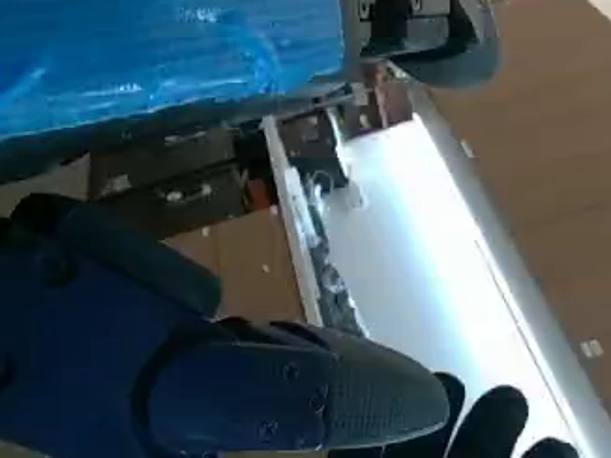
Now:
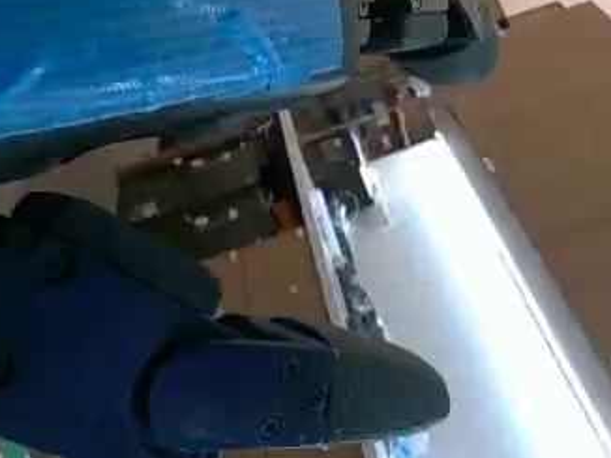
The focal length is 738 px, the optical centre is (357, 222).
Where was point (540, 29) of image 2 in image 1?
[521, 13]
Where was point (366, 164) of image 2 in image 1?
[342, 143]
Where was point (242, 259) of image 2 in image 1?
[214, 236]
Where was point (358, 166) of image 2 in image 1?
[334, 145]
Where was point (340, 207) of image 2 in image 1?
[315, 186]
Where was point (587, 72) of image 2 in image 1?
[567, 58]
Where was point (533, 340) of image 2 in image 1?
[504, 325]
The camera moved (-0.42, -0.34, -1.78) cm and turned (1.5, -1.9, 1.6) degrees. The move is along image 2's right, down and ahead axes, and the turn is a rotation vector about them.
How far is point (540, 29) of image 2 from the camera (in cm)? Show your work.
Same point in image 1: (521, 13)
Lens distortion: small
Corrected for the turn = (521, 13) rotated by (-1.5, 1.9, -1.6) degrees = (540, 27)
Shift in y = 27 - 29 = -2 px, too small to triangulate
Depth by eye ≈ 347.6 cm
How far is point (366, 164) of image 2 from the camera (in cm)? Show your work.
Same point in image 1: (342, 143)
Lens distortion: small
Corrected for the turn = (342, 143) rotated by (-1.5, 1.9, -1.6) degrees = (365, 163)
Shift in x = 365 - 366 = -1 px, too small to triangulate
Depth by eye ≈ 362.9 cm
